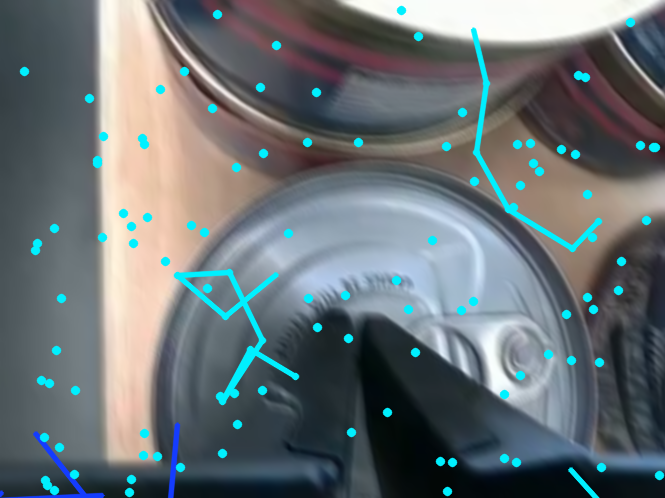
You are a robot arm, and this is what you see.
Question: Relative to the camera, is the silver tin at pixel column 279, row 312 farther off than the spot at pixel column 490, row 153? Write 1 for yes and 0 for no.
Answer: 0

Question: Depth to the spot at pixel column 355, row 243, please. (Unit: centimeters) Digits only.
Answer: 10.7

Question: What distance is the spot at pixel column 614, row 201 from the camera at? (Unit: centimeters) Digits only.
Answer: 16.0

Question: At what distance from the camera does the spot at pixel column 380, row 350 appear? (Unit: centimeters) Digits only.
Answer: 8.9

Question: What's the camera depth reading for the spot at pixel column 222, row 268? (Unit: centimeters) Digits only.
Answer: 10.6

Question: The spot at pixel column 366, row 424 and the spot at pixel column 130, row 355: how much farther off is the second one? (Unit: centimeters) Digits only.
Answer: 2.6

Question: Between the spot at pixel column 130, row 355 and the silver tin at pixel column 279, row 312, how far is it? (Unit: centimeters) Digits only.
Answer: 4.1

